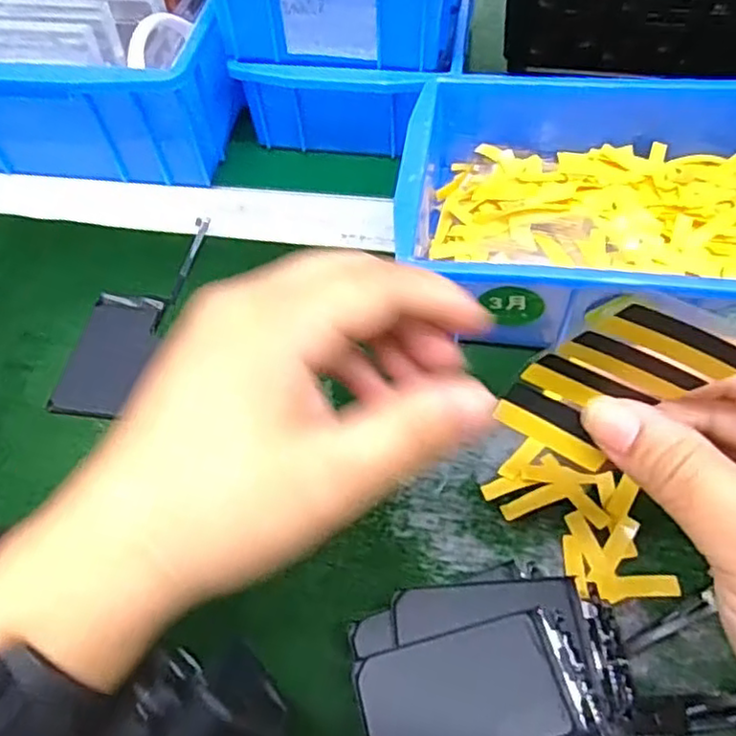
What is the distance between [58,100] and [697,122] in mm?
329

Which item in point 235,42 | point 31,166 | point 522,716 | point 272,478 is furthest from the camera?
point 31,166

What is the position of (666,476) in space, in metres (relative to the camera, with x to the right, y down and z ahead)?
(0.076, 0.027, 0.169)

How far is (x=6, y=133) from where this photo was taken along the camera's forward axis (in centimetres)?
36.8

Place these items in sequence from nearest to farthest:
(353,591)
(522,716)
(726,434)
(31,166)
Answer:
(726,434) < (522,716) < (353,591) < (31,166)

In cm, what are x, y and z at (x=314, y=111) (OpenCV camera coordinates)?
(-3.2, -15.2, 36.9)

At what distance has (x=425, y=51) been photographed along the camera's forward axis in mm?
325

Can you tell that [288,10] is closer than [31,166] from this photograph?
Yes

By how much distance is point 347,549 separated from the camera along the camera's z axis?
26.7 centimetres

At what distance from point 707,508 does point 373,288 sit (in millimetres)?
98

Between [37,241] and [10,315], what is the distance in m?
0.05

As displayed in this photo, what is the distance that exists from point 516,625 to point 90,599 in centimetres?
13.6

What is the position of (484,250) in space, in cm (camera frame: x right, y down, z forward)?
(5.6, -5.7, 30.7)

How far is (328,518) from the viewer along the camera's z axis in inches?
6.38

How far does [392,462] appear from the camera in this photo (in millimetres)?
168

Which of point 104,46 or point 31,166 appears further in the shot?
point 31,166

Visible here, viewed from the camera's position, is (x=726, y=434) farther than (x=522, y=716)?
No

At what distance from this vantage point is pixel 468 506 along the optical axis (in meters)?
0.27

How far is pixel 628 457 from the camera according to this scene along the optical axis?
178 mm

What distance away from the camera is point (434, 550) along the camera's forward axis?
0.867 feet

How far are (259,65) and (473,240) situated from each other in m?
0.16

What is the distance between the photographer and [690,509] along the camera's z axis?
164 millimetres

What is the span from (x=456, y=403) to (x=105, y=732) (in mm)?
125
